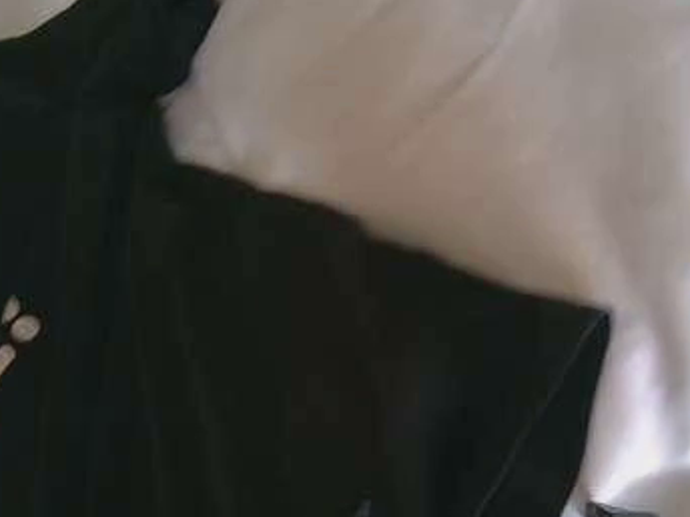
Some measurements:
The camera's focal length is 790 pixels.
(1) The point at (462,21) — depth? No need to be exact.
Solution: From where the picture was taken, the point at (462,21) is about 31 centimetres away.
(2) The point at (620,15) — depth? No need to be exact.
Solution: From where the picture was taken, the point at (620,15) is about 26 centimetres away.
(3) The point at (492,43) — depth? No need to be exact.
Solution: From where the picture was taken, the point at (492,43) is about 29 centimetres away.
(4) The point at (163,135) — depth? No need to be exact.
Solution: From where the picture was taken, the point at (163,135) is about 46 centimetres away.
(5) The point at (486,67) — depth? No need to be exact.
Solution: From where the picture was taken, the point at (486,67) is about 29 centimetres away.
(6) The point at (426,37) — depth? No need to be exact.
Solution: From where the picture was taken, the point at (426,37) is about 32 centimetres away.
